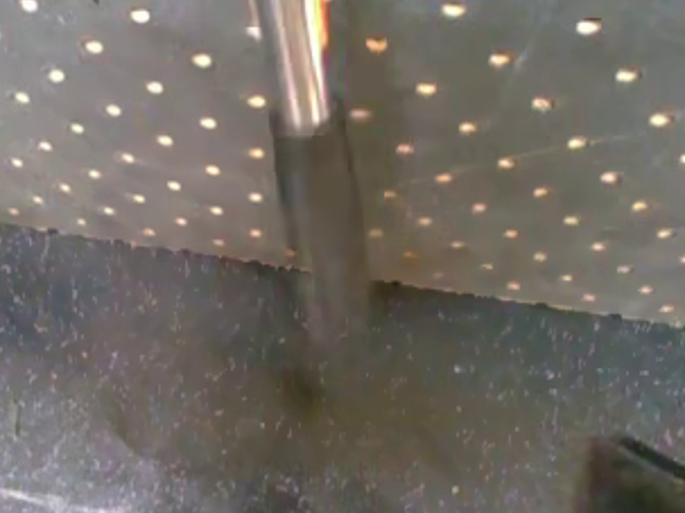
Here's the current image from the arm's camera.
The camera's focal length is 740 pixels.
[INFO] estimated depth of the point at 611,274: 25.4 centimetres
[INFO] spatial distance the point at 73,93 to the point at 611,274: 17.7 centimetres
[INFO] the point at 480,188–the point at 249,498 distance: 12.9 centimetres
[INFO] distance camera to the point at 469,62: 16.4 centimetres
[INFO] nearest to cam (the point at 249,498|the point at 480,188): the point at 480,188
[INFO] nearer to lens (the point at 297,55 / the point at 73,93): the point at 297,55
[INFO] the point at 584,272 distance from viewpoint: 25.5 centimetres
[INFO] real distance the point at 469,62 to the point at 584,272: 11.4 centimetres
